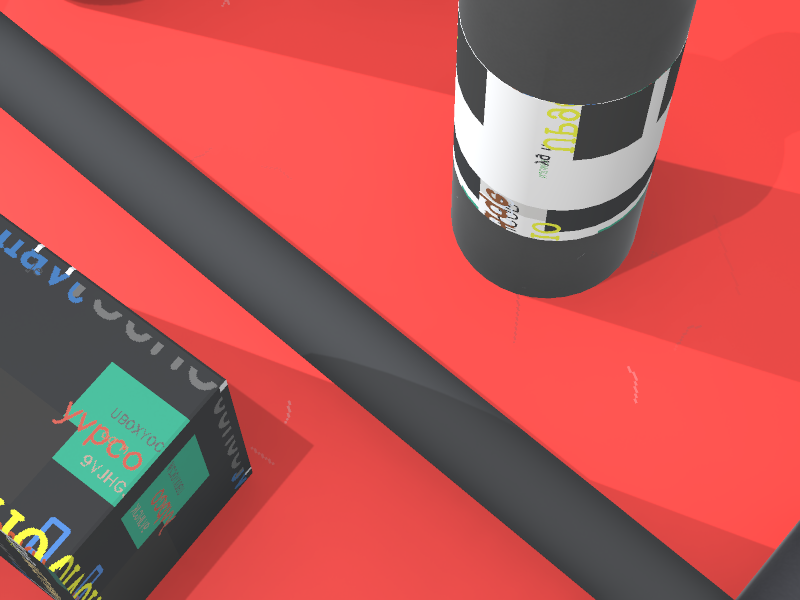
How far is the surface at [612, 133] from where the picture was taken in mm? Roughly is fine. 425
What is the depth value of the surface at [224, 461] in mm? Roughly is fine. 460
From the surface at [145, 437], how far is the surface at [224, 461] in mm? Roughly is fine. 49
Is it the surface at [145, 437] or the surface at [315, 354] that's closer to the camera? surface at [145, 437]
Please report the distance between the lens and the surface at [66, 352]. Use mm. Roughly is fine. 425
